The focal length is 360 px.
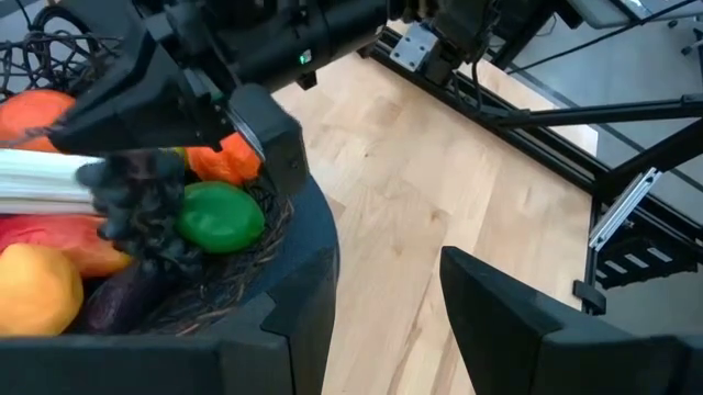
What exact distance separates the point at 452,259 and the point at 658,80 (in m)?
3.798

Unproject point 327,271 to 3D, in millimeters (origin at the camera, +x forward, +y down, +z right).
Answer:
(88, 17, -7)

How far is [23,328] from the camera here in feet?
0.808

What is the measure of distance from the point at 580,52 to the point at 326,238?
3.037 meters

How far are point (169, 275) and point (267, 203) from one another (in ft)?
0.381

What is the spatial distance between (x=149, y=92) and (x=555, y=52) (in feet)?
9.695

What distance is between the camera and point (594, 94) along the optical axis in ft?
8.054

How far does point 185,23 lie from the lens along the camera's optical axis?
0.181 meters

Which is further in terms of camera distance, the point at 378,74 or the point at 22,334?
the point at 378,74

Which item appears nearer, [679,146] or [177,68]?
[177,68]

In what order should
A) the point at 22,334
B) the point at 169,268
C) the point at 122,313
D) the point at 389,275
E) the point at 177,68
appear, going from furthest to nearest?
the point at 389,275
the point at 169,268
the point at 122,313
the point at 22,334
the point at 177,68

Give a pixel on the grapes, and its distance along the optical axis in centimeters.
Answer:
(140, 209), 29.1 centimeters

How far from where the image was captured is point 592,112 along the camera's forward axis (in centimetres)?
53.4

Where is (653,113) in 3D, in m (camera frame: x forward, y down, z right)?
(0.496, -0.123, 0.421)

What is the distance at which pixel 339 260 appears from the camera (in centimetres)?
42.7

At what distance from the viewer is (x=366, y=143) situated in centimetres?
53.2

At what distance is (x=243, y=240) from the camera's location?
0.326 m

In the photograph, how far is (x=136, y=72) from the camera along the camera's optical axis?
7.28 inches
